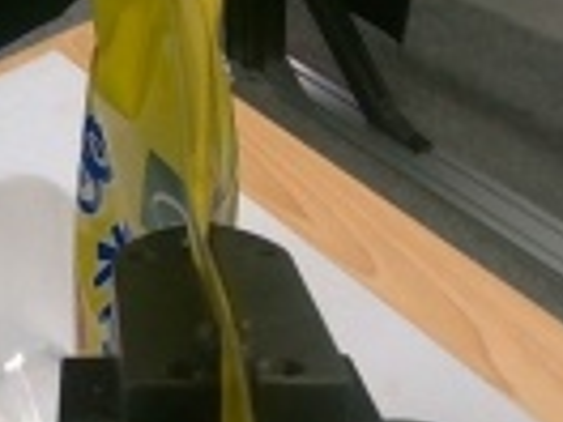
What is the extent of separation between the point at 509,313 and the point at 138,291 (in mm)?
368

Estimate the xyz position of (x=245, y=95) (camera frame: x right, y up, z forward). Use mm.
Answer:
(-69, 200, 1642)

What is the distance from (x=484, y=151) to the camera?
150.7cm

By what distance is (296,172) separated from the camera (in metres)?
0.510

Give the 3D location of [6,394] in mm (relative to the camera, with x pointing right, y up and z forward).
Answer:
(-115, -77, 373)

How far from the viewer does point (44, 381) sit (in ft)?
1.237

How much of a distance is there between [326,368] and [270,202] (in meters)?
0.413

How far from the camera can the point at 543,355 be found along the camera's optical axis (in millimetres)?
424

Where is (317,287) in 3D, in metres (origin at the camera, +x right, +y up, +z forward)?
(0.014, -0.034, 0.423)

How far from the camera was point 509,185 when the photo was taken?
4.767 feet

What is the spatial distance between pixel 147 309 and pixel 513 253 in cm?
130.3

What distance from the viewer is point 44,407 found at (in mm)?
368

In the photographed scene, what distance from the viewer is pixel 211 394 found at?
0.078 metres

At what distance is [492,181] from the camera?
4.777 feet

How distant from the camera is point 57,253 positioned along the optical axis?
0.366 metres
